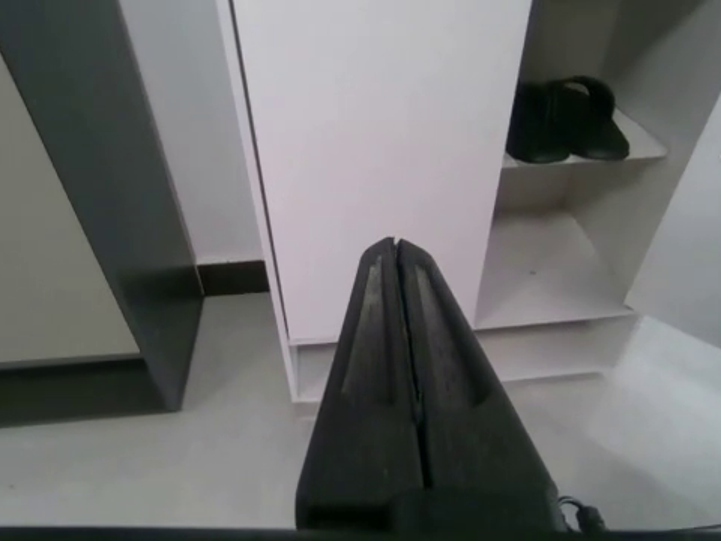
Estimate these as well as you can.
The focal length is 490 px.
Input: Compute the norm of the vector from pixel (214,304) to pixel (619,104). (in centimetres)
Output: approximately 69.4 cm
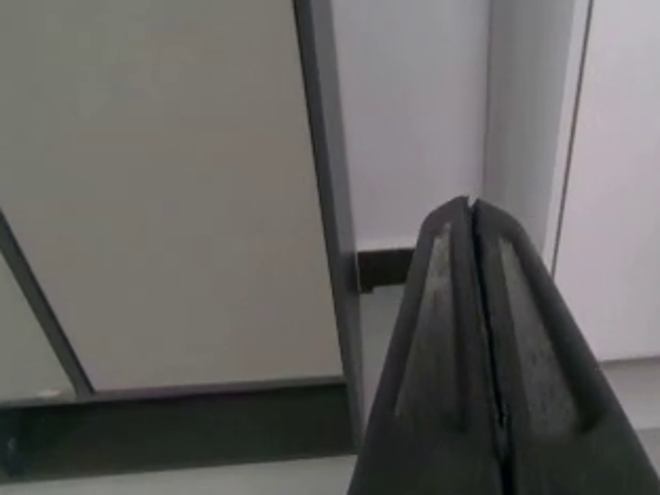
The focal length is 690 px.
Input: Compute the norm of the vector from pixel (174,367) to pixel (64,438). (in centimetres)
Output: approximately 20.2 cm
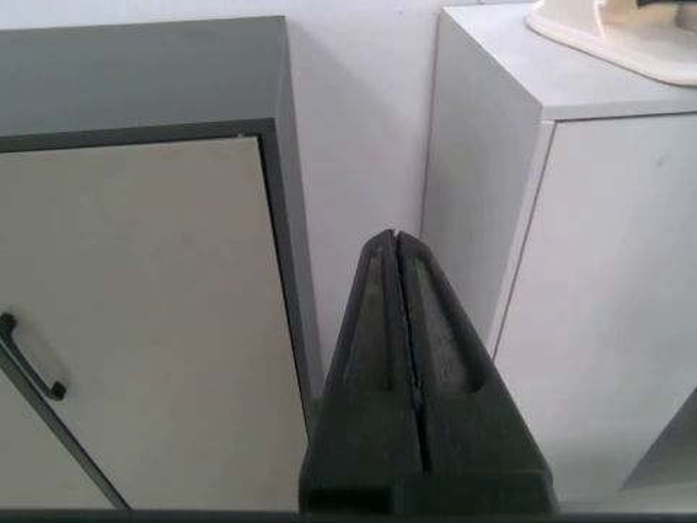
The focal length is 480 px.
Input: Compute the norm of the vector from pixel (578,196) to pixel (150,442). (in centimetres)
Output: approximately 48.1 cm
